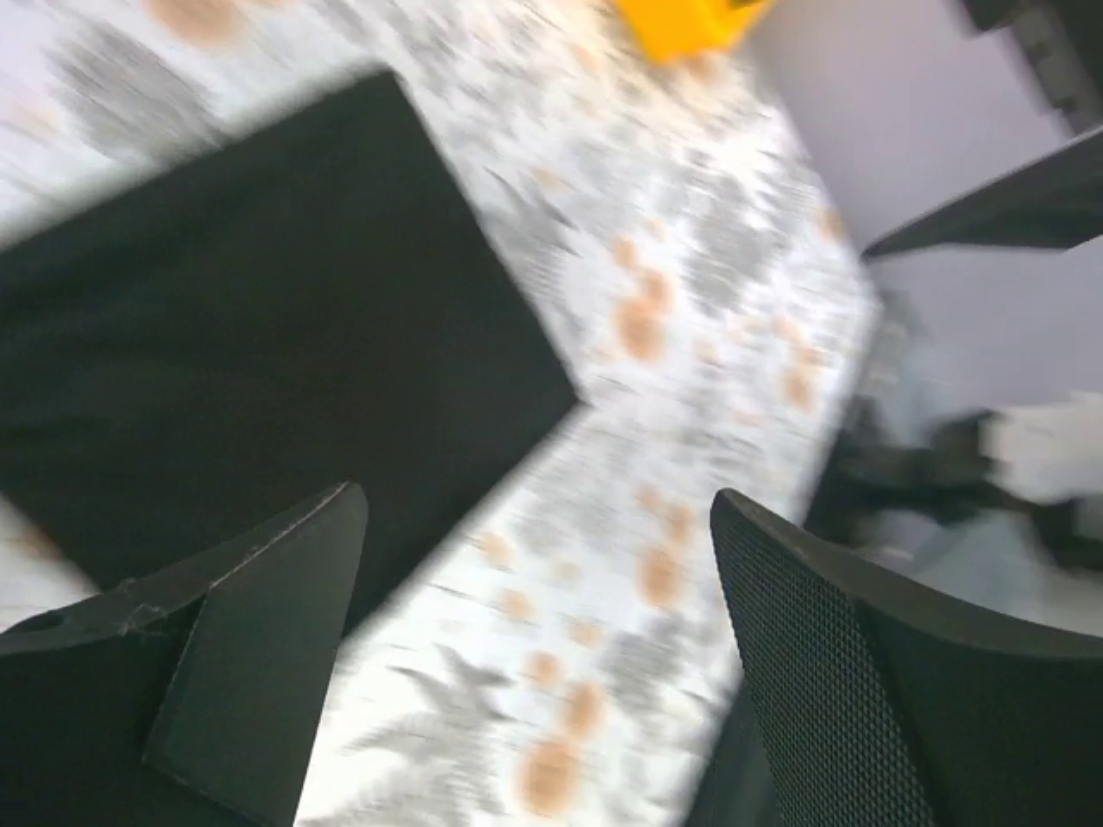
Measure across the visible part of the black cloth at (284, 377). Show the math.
Physical size ≈ 26.2 cm
Edges: (34, 521), (495, 257)
Apparent size = √((495 − 34)² + (521 − 257)²) = 531 px
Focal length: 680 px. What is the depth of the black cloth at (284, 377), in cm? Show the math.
Depth = focal length × physical size ÷ apparent size = 680 × 26.2 ÷ 531 = 33.6 cm
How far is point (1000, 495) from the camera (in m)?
0.536
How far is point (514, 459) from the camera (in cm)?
39.6
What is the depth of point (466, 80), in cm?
41.1
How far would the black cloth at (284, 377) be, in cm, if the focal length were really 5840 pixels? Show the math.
Depth = focal length × physical size ÷ apparent size = 5840 × 26.2 ÷ 531 = 288.2 cm
